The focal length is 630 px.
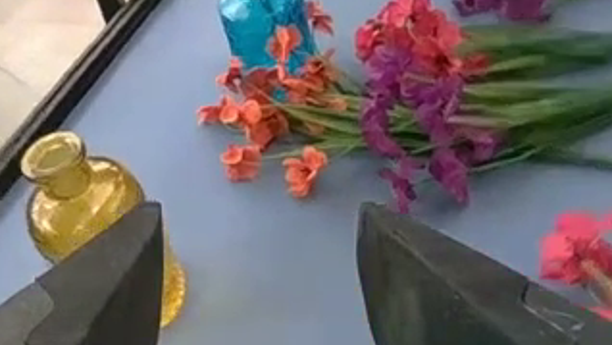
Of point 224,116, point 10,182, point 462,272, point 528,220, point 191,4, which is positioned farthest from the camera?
point 191,4

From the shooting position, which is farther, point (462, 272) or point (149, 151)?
point (149, 151)

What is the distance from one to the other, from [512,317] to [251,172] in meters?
0.368

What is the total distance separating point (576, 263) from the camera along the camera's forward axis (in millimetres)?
308

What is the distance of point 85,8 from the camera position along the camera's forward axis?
7.846 ft

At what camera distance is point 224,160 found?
42.6 cm

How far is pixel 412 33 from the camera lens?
1.339 feet

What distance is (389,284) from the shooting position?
0.095 meters

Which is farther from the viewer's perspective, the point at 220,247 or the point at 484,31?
the point at 484,31

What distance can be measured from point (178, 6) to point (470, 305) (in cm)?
59.1

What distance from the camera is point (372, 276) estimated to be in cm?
10.2

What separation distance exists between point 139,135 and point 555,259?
312mm

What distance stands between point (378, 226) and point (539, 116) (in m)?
0.327

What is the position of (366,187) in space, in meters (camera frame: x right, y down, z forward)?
(0.037, 0.009, 0.416)

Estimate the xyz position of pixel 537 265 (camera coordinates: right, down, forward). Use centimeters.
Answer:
(12.1, 4.8, 36.0)

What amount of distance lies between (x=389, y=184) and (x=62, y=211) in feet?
0.671

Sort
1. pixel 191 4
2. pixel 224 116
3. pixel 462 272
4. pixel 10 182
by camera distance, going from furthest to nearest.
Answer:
pixel 191 4 > pixel 10 182 > pixel 224 116 > pixel 462 272

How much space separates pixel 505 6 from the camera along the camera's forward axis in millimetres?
505

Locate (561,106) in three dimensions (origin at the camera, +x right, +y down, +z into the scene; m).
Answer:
(0.153, -0.041, 0.406)

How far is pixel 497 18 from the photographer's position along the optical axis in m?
0.512

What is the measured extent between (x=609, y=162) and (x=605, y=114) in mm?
39

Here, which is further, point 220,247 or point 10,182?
point 10,182

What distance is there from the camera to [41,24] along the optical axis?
237.5 cm
